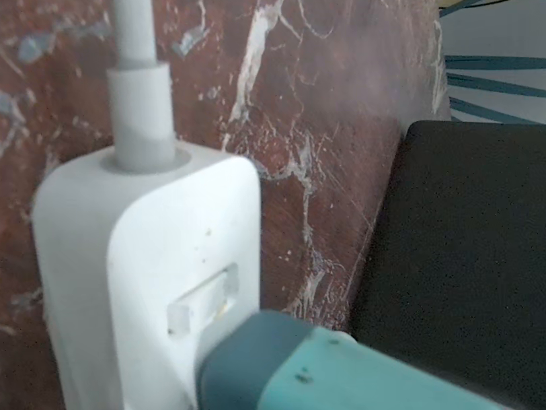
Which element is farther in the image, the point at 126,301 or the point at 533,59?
the point at 533,59

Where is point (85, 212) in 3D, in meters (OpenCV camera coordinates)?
(-0.031, 0.001, 0.070)

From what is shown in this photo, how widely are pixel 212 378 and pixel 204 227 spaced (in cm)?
2.7

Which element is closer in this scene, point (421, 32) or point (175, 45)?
point (175, 45)

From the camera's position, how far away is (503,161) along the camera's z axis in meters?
0.299

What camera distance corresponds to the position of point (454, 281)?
0.285 meters

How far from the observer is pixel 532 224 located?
28.1 centimetres

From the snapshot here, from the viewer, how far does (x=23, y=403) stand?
83 mm

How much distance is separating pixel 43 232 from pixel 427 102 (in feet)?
1.147

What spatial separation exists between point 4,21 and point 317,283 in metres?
0.195

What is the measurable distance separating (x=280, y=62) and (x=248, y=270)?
87mm

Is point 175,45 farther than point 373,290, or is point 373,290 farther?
point 373,290

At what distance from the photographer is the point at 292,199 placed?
19.1 cm

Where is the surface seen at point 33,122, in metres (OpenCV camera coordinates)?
(-0.043, -0.014, 0.074)

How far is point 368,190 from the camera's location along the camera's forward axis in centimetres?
28.5

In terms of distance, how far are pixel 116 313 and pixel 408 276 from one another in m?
0.246

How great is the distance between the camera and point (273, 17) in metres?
0.150

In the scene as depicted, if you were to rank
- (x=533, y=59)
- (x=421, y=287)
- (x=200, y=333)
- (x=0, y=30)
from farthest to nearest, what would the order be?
(x=533, y=59)
(x=421, y=287)
(x=200, y=333)
(x=0, y=30)

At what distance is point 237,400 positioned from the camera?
0.084 meters

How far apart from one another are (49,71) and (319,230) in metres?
0.165

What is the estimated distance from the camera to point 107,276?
69 millimetres

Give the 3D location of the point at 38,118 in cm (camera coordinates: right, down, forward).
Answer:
(-4.3, -1.5, 7.5)

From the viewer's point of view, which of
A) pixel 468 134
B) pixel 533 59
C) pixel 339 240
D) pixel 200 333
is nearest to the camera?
pixel 200 333
